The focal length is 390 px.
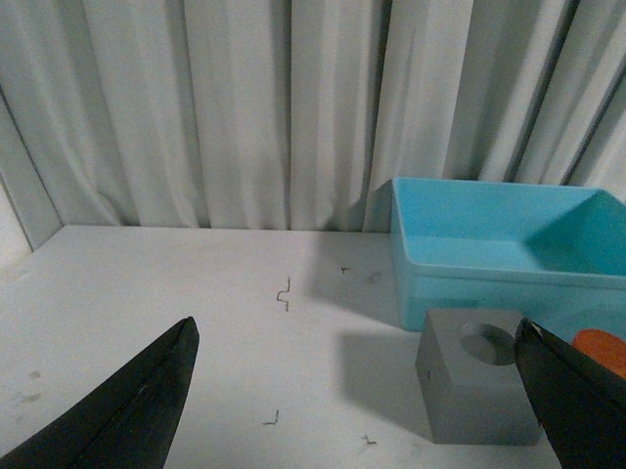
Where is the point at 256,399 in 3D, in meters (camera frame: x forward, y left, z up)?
(0.382, 0.055, -0.156)

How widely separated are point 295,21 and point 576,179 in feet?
1.547

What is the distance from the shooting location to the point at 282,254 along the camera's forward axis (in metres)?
0.598

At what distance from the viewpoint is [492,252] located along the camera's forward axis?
0.609 meters

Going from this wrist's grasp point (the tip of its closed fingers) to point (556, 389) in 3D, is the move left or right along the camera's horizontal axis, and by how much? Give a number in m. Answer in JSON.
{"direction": "right", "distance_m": 0.044}

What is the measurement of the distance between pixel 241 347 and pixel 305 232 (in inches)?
10.48

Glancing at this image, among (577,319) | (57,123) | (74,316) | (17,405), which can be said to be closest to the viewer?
(17,405)

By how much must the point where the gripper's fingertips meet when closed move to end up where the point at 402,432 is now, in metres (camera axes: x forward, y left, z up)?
(0.251, -0.073, -0.153)

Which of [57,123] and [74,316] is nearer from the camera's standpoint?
[74,316]

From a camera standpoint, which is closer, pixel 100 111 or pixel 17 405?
pixel 17 405

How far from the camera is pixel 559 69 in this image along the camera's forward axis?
0.507 m

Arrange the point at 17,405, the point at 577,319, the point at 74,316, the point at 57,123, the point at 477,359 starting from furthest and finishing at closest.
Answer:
the point at 57,123 > the point at 74,316 > the point at 577,319 > the point at 17,405 > the point at 477,359

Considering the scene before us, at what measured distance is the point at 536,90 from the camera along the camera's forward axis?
528 millimetres

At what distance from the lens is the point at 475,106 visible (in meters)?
0.551

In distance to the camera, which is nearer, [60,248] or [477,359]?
[477,359]

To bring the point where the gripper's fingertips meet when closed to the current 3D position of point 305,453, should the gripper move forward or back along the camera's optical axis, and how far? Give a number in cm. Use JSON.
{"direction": "forward", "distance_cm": 23.4}

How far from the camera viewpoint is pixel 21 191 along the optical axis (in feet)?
1.820

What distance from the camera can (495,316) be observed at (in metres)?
0.367

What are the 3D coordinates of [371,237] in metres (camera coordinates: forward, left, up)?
(0.645, -0.096, 0.004)

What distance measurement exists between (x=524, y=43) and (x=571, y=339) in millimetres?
369

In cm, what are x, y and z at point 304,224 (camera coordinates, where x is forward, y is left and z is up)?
(65.1, 1.3, 2.7)

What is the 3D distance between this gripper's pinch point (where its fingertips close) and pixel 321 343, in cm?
35.7

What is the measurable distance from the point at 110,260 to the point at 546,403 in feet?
1.990

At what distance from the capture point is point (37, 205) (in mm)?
589

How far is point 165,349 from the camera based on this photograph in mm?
84

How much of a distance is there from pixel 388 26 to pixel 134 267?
1.565 feet

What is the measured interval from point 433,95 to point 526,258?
0.287 meters
